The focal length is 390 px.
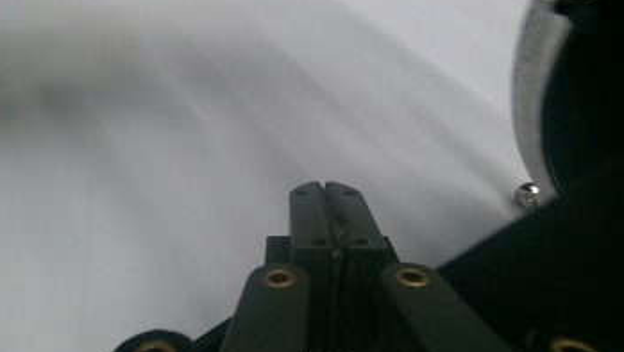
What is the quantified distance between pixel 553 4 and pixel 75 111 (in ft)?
0.584

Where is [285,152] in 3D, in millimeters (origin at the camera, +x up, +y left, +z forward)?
(10, 12, 170)

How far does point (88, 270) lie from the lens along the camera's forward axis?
12.4 cm

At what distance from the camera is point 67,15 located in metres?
0.213

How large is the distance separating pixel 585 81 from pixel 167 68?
173 mm

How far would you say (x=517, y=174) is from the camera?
18.3cm

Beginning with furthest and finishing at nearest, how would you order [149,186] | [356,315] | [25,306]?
[149,186]
[25,306]
[356,315]

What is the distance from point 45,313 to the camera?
0.371ft

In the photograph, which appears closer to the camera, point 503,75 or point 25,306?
point 25,306

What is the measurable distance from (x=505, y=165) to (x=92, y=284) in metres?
0.178

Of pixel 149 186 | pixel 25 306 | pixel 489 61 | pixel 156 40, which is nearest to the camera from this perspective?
pixel 25 306

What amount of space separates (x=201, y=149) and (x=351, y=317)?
11.2 centimetres

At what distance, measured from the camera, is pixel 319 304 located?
74mm

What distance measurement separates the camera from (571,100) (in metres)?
0.112

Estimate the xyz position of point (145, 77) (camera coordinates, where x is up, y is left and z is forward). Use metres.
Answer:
(0.049, 0.083, 0.189)

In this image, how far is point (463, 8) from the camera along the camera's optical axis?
11.08 inches

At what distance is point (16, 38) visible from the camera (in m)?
0.193

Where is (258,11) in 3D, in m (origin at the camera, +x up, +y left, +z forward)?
(0.102, 0.034, 0.243)

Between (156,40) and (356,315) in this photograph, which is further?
(156,40)

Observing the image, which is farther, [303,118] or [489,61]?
[489,61]

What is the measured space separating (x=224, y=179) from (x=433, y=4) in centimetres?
20.9

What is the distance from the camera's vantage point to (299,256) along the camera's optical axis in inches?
2.91

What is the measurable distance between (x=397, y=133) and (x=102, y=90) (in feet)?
0.465
